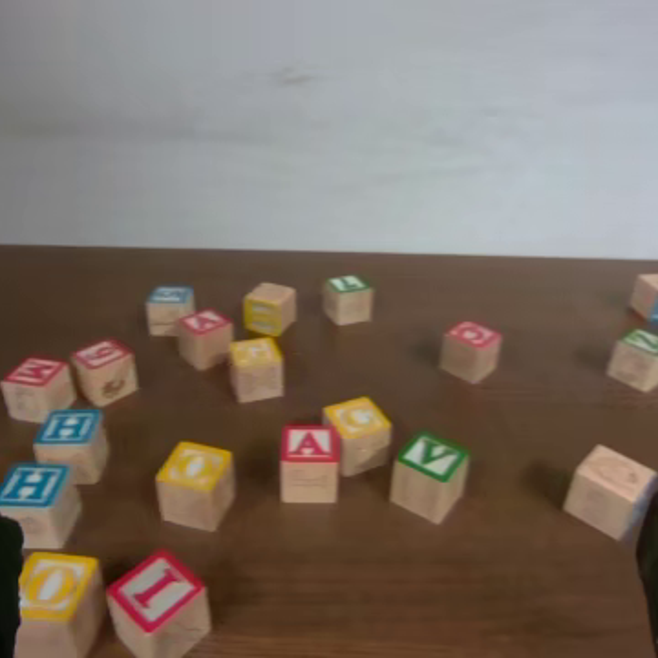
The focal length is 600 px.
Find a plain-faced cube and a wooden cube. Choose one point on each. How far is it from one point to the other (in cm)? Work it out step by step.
Plain-faced cube: at (613, 485), depth ≈ 30.0 cm
Wooden cube: at (194, 477), depth ≈ 30.0 cm
Difference in the image plane ≈ 21.2 cm
Depth difference = 30.0 − 30.0 = 0.0 cm
Distance = √(difference in the image plane² + depth difference²) = √(21.2² + 0.0²) = 21.2 cm
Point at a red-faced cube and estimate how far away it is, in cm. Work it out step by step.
Position in the image: (313, 448)
Edge pixels: (310, 426), (310, 501)
Span in pixels = 501 − 426 = 75 px
Actual span ≈ 4.0 cm
Depth = focal length × actual span ÷ span in pixels = 600 × 4.0 ÷ 75 = 32.0 cm
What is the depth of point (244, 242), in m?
0.626
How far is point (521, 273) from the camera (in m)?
0.588
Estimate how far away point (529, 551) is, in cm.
30.1
